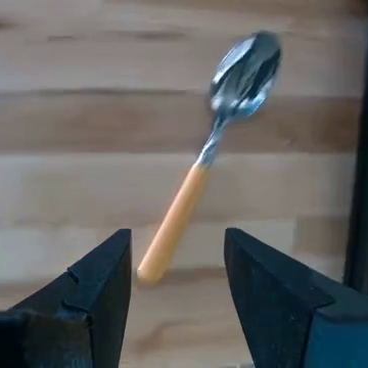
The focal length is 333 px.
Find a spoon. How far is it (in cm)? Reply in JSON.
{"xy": [212, 153], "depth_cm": 25.0}
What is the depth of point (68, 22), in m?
0.216
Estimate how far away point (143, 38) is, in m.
0.227
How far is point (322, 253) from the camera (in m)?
0.287
